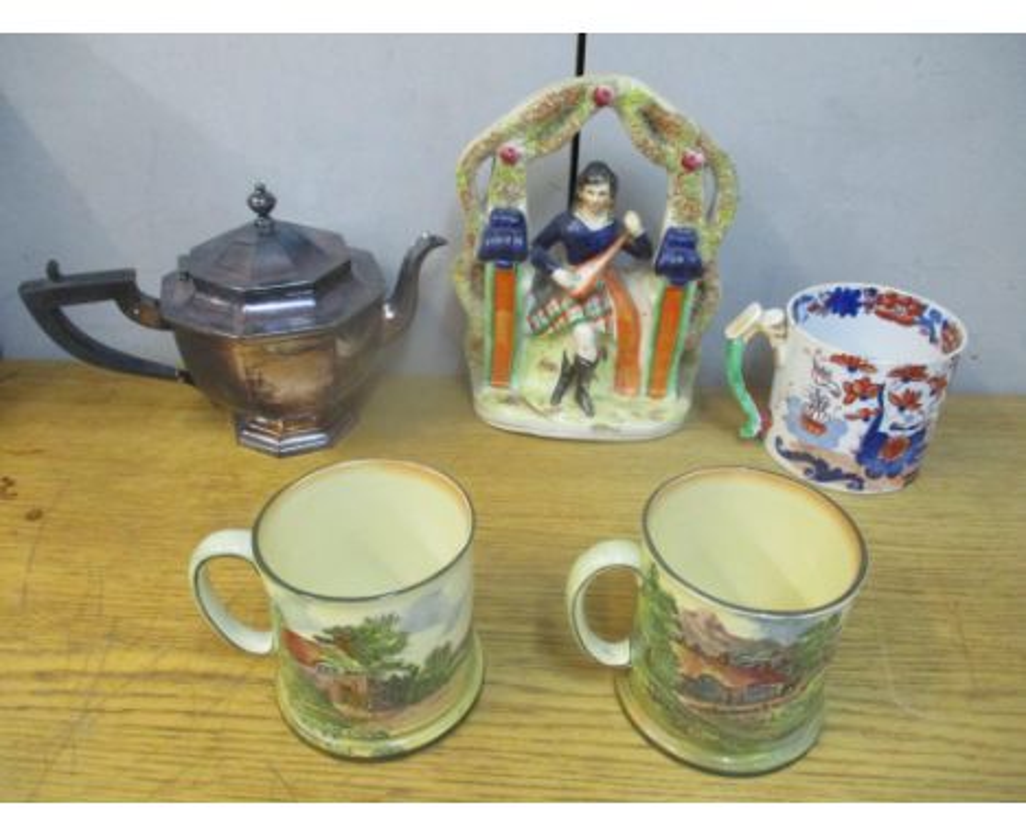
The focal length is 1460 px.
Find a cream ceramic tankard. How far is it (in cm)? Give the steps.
Position in the image: (728, 615)
Edges: (698, 766), (757, 470)
Size in pixels = sqrt((757 - 698)^2 + (766 - 470)^2) = 302 px
True size ≈ 15.2 cm
Depth = focal length * true size / size in pixels = 1460 * 15.2 / 302 = 73.5 cm
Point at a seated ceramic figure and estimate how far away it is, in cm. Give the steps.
Position in the image: (590, 270)
Edges: (573, 437), (612, 77)
Size in pixels = sqrt((612 - 573)^2 + (437 - 77)^2) = 362 px
True size ≈ 22.8 cm
Depth = focal length * true size / size in pixels = 1460 * 22.8 / 362 = 92.0 cm
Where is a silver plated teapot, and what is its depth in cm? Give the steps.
Position in the image: (257, 325)
Edges: (29, 308), (402, 330)
Size in pixels = sqrt((402 - 29)^2 + (330 - 308)^2) = 374 px
True size ≈ 22.6 cm
Depth = focal length * true size / size in pixels = 1460 * 22.6 / 374 = 88.2 cm
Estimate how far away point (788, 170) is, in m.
0.937
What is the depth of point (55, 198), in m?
0.963
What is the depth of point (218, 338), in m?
0.865
